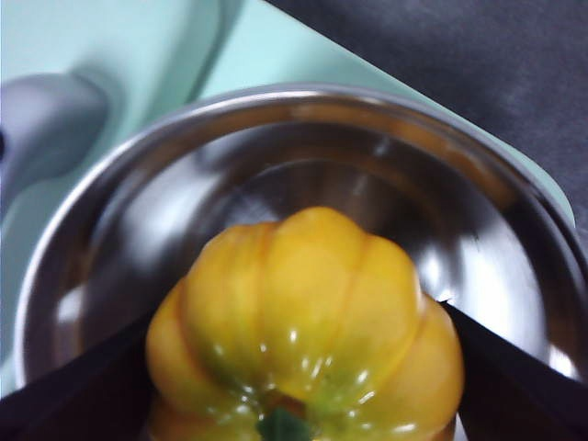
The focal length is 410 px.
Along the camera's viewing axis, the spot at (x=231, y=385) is 7.5 cm out.
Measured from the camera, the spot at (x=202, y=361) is 7.7 cm away.
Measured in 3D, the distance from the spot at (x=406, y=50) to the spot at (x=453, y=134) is 12.0 cm.
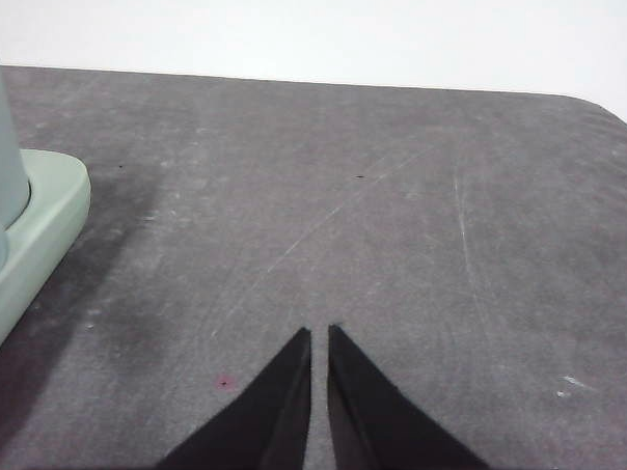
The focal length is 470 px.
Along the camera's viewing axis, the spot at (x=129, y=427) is 22.6 cm out.
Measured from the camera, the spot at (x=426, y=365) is 26.7 cm away.
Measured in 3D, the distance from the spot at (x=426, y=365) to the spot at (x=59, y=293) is 22.8 cm.
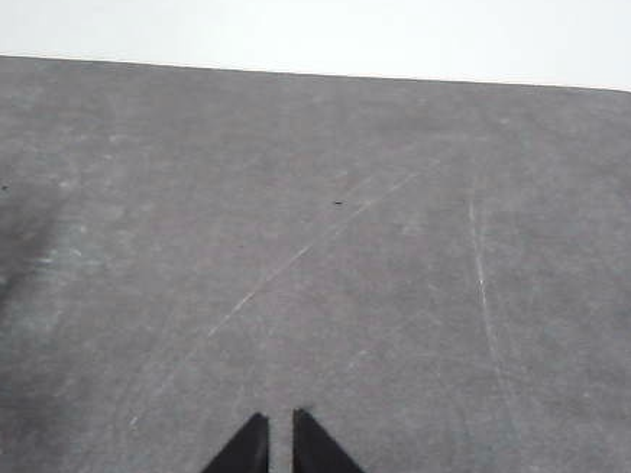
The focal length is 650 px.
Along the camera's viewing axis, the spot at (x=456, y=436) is 28.0 cm out.
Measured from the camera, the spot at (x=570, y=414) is 29.9 cm away.
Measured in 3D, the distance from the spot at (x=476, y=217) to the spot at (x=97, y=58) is 43.6 cm.
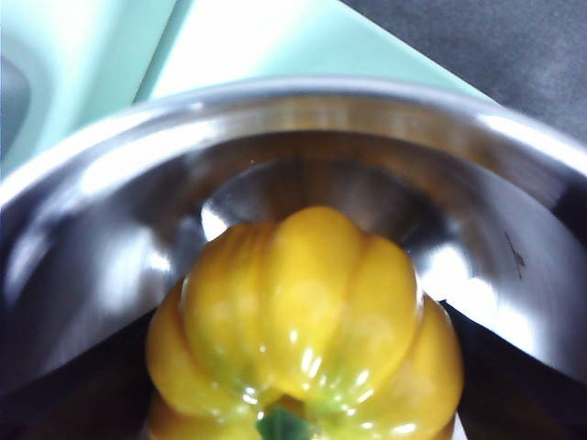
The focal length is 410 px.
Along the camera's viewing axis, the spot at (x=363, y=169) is 13.6 cm out.
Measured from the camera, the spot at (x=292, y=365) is 7.1 cm away.
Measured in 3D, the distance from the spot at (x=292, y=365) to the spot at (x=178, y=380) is 2.3 cm.
